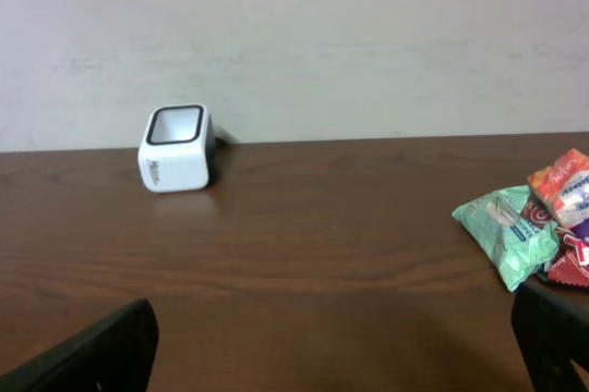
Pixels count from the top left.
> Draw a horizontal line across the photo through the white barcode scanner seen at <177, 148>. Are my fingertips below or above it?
In the photo, the fingertips are below the white barcode scanner seen at <177, 148>.
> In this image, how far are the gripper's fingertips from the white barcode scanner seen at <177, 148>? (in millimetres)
I'd put it at 427 mm.
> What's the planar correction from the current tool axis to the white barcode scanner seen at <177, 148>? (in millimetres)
Shift 196 mm left and 66 mm down.
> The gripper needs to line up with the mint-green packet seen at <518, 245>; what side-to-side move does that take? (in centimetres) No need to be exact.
17 cm right, more or less.
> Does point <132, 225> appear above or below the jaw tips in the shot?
Point <132, 225> appears above the jaw tips in the shot.
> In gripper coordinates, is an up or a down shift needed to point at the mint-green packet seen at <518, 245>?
Go down.
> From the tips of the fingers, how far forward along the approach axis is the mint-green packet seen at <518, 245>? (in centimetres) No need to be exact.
Approximately 19 cm.
